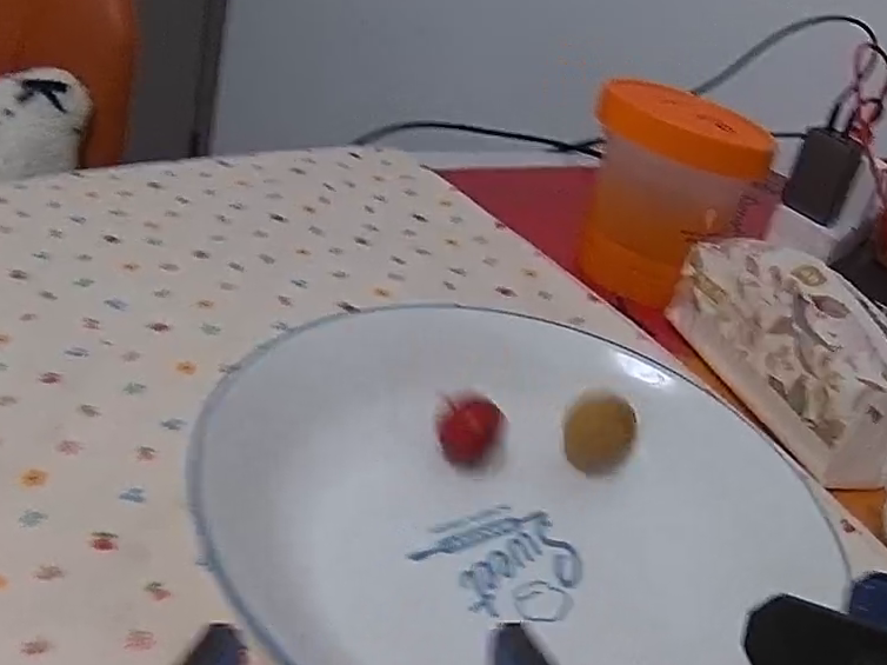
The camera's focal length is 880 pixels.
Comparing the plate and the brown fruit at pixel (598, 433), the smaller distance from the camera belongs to the plate.
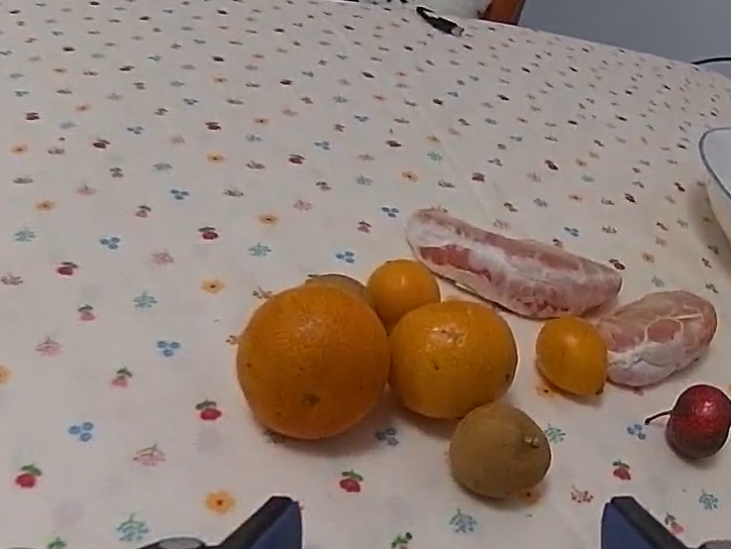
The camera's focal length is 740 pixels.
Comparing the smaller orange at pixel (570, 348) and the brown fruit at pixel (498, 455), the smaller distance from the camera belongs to the brown fruit.
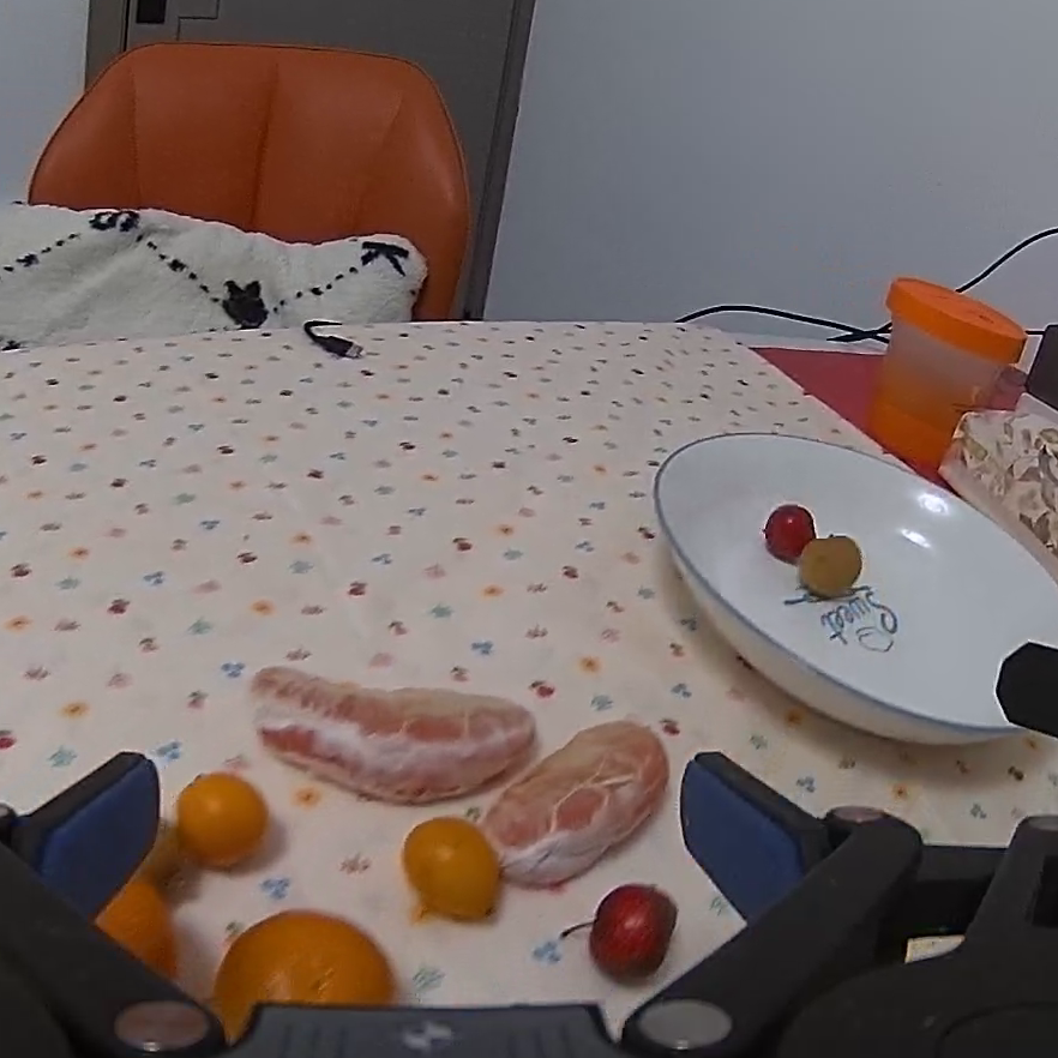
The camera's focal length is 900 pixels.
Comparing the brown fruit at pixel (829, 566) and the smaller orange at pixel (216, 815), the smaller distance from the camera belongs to the smaller orange.
